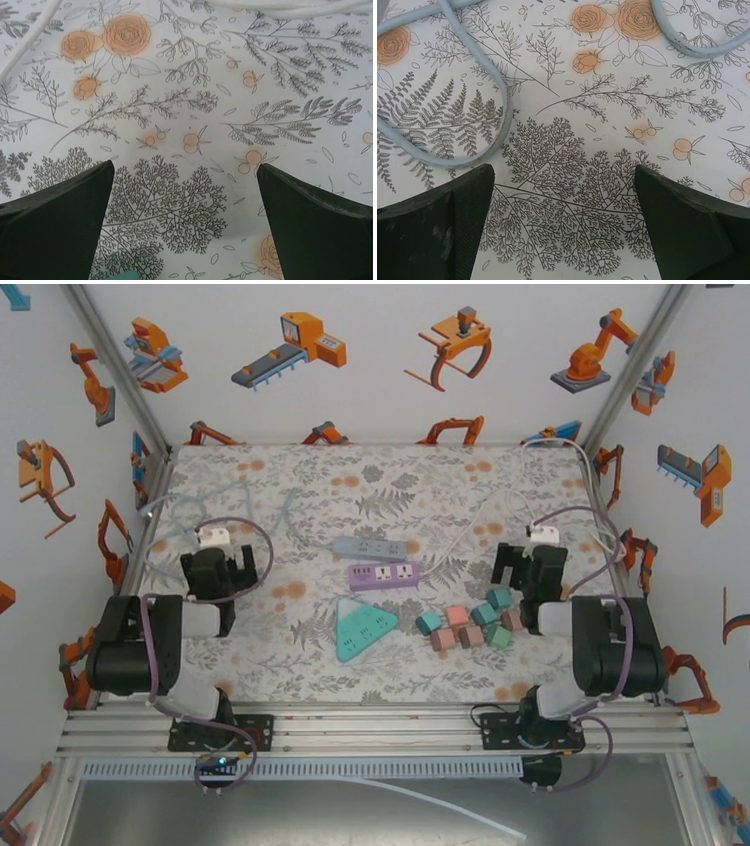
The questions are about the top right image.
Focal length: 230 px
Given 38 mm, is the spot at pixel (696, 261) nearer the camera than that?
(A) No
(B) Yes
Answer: A
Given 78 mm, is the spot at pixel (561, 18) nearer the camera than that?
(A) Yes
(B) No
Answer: B
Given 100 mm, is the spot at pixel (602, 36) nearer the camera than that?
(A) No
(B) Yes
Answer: A
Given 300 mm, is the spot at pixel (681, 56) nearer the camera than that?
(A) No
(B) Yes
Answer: B
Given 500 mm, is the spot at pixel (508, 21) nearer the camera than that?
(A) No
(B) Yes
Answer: B
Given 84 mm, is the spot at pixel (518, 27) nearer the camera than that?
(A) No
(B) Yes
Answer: A
